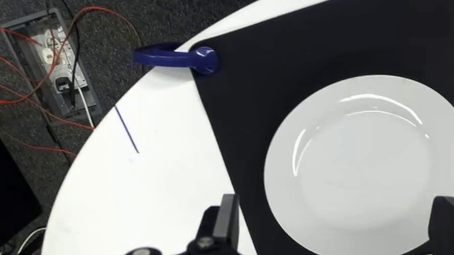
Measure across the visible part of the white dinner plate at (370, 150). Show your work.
True size ≈ 24.3 cm
Opposite edges: (295, 241), (438, 94)
Size in the image = √((438 − 295)² + (241 − 94)²) = 205 px
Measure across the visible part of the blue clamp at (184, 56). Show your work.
True size ≈ 9.7 cm
Opposite edges: (135, 49), (218, 62)
Size in the image = √((218 − 135)² + (62 − 49)²) = 84 px
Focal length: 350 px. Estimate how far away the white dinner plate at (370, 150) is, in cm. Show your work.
Distance = focal length × true size / size in the image = 350 × 24.3 / 205 = 41.5 cm
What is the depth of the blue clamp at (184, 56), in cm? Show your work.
Distance = focal length × true size / size in the image = 350 × 9.7 / 84 = 40.4 cm
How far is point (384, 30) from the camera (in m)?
0.38
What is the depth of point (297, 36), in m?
0.39
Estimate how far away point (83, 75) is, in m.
1.16
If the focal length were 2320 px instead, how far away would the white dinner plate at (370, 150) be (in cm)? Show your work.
Distance = focal length × true size / size in the image = 2320 × 24.3 / 205 = 275.0 cm
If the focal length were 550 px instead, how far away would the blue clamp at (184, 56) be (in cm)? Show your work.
Distance = focal length × true size / size in the image = 550 × 9.7 / 84 = 63.5 cm
